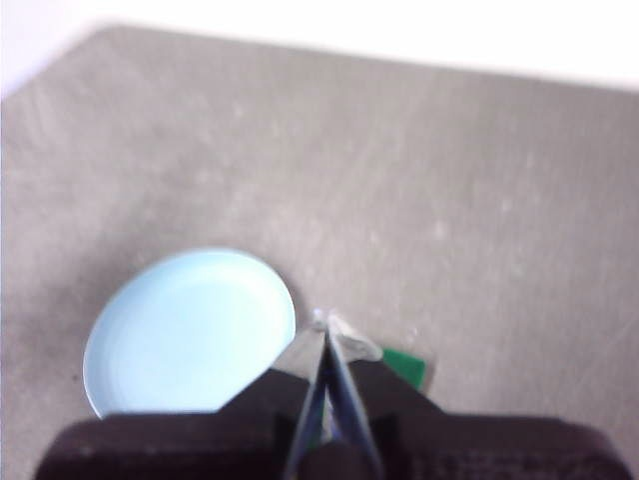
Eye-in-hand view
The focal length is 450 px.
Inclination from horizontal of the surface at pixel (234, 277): 28°
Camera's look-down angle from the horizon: 51°
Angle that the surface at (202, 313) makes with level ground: 1°
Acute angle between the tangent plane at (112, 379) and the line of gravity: 65°
